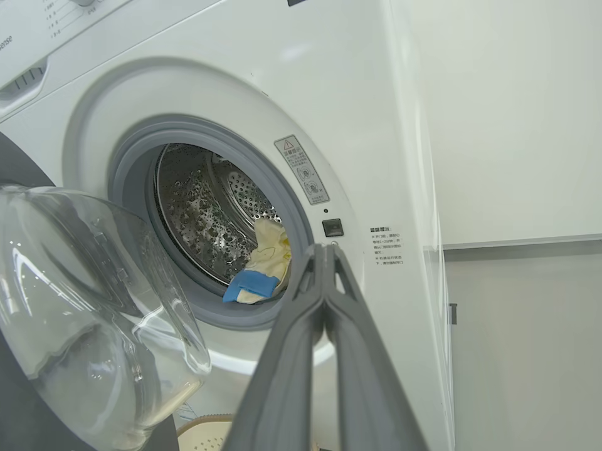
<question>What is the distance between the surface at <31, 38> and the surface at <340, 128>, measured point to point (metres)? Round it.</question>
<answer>~0.40 meters</answer>
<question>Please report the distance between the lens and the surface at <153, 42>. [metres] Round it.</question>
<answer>~0.30 meters</answer>
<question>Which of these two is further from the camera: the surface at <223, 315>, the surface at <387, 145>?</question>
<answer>the surface at <223, 315></answer>
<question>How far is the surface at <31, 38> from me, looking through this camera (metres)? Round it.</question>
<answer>~0.36 meters</answer>
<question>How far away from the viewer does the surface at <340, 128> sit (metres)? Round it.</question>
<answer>~0.27 meters</answer>
